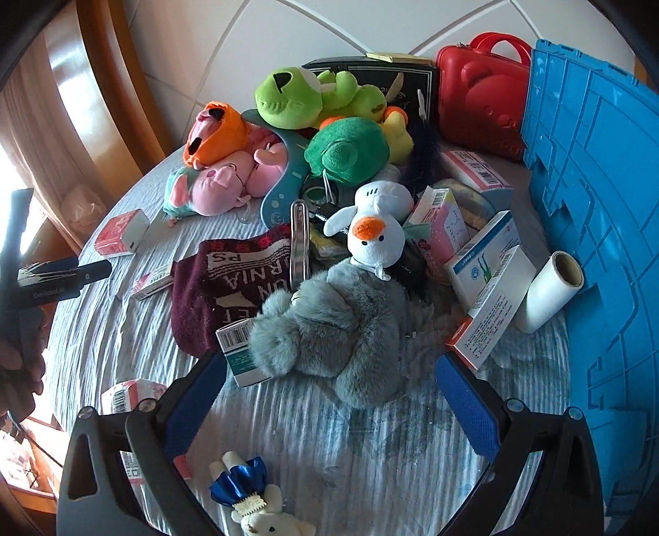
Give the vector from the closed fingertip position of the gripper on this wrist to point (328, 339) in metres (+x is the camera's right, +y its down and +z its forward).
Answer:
(-0.002, 0.012, 0.075)

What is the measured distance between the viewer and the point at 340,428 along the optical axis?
0.209 metres

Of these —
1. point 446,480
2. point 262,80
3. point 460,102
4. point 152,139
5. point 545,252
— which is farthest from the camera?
point 152,139

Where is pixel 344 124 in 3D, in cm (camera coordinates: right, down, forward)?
(2.0, -19.2, 27.4)

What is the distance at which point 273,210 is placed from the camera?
319 millimetres

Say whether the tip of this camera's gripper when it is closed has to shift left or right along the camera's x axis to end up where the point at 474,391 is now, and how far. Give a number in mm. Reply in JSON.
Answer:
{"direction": "right", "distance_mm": 52}

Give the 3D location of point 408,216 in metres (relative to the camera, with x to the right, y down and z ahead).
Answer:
(0.084, -0.066, 0.255)

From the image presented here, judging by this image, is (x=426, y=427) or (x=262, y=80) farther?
(x=262, y=80)

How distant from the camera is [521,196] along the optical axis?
1.156 ft

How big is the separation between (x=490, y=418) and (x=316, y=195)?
332mm

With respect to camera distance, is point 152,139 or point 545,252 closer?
point 545,252

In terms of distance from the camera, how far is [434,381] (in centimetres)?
22.2

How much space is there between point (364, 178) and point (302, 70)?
0.193 meters

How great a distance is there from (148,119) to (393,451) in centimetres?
99.3

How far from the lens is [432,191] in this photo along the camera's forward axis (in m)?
0.262

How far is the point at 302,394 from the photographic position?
0.759 ft

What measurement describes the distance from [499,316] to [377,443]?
0.560 ft

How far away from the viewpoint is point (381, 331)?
0.685ft

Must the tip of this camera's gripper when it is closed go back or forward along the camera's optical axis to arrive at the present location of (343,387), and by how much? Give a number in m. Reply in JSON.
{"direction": "forward", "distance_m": 0.083}

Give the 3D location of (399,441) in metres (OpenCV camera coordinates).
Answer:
(0.066, 0.151, 0.194)

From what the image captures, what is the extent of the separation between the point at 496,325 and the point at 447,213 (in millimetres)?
125

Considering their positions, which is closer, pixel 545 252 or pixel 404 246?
pixel 404 246

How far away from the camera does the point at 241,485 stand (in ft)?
0.506

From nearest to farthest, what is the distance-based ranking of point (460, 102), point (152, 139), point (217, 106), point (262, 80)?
point (217, 106), point (460, 102), point (262, 80), point (152, 139)

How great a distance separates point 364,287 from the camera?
214 millimetres

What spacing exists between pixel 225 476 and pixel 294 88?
44.2 centimetres

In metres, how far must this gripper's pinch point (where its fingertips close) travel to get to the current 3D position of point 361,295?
0.091
